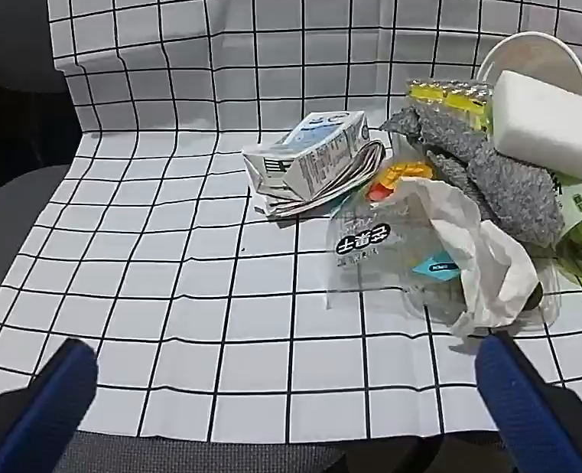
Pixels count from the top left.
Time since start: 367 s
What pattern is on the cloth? The cloth has a grid of black lines on white.
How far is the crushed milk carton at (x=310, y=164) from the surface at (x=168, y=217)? 5.5 inches
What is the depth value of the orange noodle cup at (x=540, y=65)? 15.7 inches
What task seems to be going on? The gripper seems to be sorting or clearing up a pile of rubbish.
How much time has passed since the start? 367 seconds have passed since the start.
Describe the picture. Two blue gripper fingers face a white cloth with a black grid, where a crumpled carton, folded paper, plastic packaging, a tissue, a grey rag and a white block are piled toward the right.
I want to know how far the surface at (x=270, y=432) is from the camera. 10.5 inches
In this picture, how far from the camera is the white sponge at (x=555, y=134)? 11.8 inches
